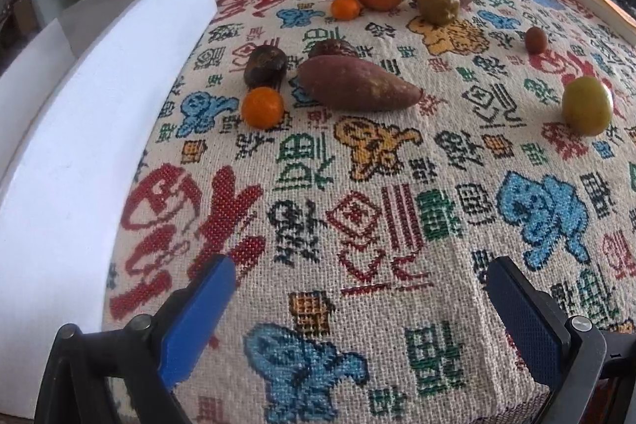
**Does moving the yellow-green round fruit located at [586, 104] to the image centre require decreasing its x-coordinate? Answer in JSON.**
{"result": "yes"}

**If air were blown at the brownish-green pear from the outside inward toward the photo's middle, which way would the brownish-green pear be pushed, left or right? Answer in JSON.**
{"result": "left"}

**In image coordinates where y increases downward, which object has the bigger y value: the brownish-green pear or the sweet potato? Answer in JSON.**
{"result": "the sweet potato"}

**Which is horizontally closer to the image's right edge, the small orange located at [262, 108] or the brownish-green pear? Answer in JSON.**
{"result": "the brownish-green pear"}

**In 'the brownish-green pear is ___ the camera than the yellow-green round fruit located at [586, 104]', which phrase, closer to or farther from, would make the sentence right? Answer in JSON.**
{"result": "farther from"}

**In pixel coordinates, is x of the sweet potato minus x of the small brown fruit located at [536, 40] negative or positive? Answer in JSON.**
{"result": "negative"}

